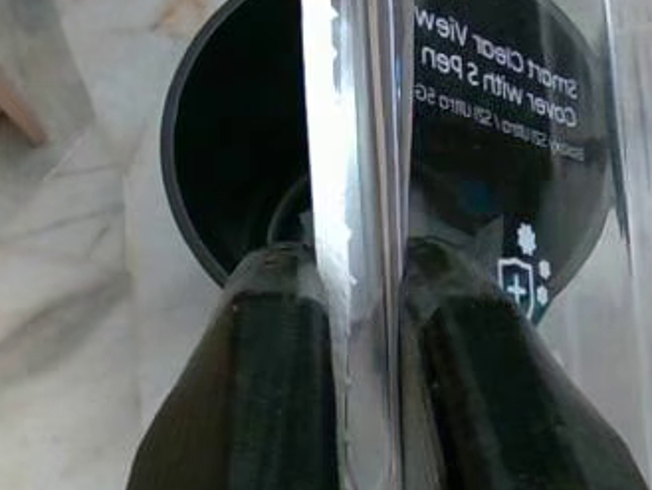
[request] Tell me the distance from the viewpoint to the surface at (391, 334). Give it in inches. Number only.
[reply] 3.6
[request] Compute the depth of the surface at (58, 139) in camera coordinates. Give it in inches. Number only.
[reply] 31.5
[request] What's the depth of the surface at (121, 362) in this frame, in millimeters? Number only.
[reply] 736
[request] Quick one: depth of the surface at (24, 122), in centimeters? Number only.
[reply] 75.6
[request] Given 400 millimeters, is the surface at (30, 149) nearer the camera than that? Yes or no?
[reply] no
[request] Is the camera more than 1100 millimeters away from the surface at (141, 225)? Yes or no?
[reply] no
